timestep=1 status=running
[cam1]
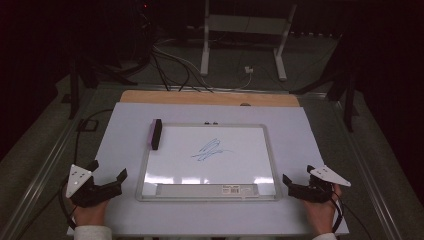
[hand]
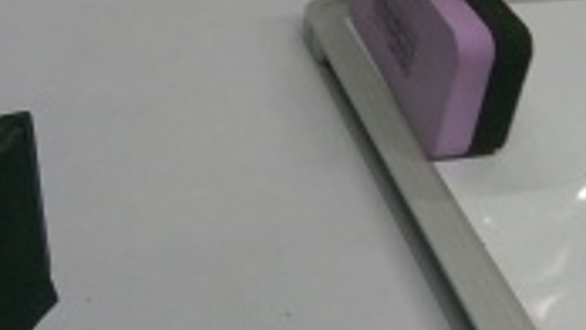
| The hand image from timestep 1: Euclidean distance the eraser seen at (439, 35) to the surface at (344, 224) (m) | 0.071 |
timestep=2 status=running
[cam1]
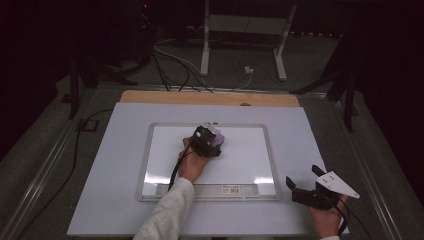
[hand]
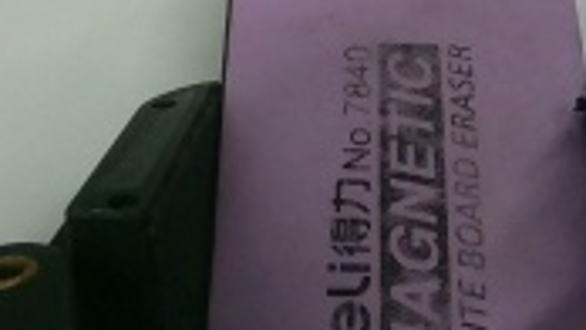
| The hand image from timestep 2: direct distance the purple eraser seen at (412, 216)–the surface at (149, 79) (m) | 0.072 |
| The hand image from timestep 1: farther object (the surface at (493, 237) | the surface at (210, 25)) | surface at (210, 25) |
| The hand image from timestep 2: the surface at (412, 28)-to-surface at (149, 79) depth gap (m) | 0.046 |
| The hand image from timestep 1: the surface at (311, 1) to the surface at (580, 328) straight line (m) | 0.195 |
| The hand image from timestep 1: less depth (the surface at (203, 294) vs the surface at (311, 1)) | surface at (203, 294) |
